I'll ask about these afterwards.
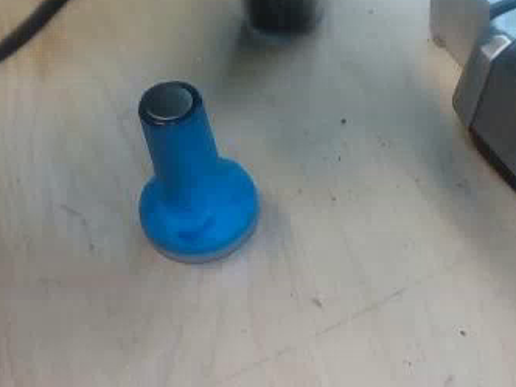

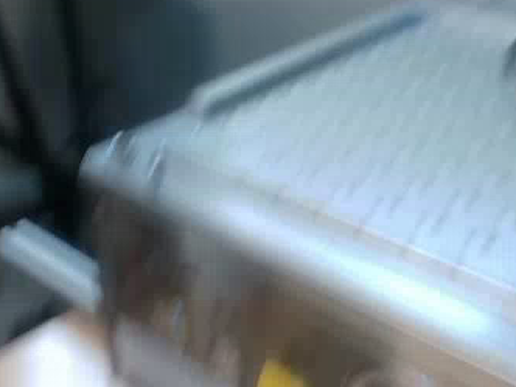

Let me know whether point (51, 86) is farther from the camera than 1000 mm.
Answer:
Yes.
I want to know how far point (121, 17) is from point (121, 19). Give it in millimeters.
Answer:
3 mm.
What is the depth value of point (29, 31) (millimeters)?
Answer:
1998 mm.
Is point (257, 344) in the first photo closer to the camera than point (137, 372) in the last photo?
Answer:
Yes.
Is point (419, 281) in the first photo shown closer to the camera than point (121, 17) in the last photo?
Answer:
Yes.
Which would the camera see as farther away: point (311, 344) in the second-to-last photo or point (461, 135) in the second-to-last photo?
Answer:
Point (461, 135) in the second-to-last photo.
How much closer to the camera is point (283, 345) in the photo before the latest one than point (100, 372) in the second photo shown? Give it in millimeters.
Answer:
425 mm.
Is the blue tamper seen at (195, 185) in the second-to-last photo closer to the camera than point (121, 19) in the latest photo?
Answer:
Yes.
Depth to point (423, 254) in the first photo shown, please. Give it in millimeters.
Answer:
381 mm.
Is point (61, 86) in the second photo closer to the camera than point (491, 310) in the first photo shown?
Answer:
No.
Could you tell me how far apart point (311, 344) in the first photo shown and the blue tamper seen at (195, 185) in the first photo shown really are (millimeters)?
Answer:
77 mm.
